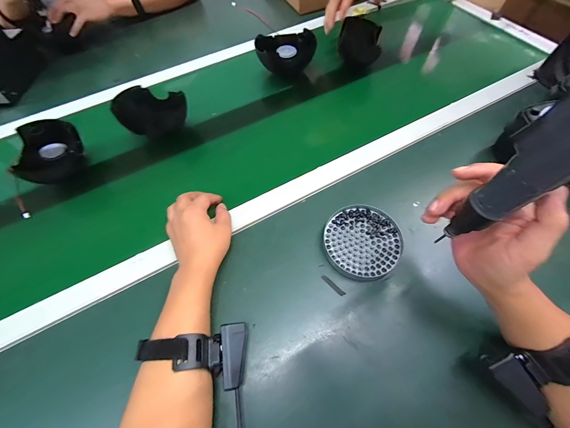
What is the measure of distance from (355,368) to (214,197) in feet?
1.032

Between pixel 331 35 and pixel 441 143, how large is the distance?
0.357m

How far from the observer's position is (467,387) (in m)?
0.310

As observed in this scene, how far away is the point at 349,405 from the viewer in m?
0.325

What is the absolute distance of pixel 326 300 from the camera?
0.368m

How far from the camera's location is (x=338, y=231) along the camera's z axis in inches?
15.92

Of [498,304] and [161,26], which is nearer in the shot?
[498,304]

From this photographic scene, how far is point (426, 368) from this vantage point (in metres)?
0.331

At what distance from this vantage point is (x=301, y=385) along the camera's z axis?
329 millimetres

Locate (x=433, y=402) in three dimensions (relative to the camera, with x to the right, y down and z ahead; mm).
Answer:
(179, 227, 316)

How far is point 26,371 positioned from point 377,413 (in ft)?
1.508

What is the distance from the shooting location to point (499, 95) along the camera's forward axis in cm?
61.1

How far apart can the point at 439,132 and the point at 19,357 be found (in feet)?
2.538

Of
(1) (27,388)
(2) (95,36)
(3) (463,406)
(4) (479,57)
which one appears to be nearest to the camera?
(3) (463,406)

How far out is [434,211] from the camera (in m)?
0.268

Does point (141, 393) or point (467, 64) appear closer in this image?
point (141, 393)

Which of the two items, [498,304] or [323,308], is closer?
[498,304]

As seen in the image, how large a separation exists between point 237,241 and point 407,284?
0.258 meters

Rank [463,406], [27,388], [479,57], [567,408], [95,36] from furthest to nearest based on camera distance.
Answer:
1. [479,57]
2. [95,36]
3. [27,388]
4. [463,406]
5. [567,408]

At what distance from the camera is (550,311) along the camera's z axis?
262 mm

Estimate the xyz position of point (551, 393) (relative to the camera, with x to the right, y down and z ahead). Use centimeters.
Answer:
(26.7, 18.0, 26.3)

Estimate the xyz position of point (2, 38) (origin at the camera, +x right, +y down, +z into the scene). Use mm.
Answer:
(-604, -374, 562)

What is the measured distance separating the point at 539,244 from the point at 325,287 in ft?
0.771
